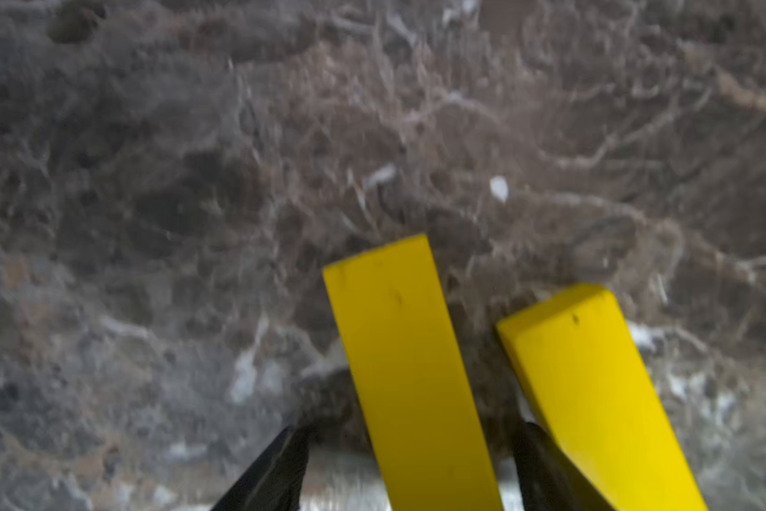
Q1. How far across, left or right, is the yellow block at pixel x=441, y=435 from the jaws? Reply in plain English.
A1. The off-center distance of the yellow block at pixel x=441, y=435 from the gripper centerline is 0.9 cm right.

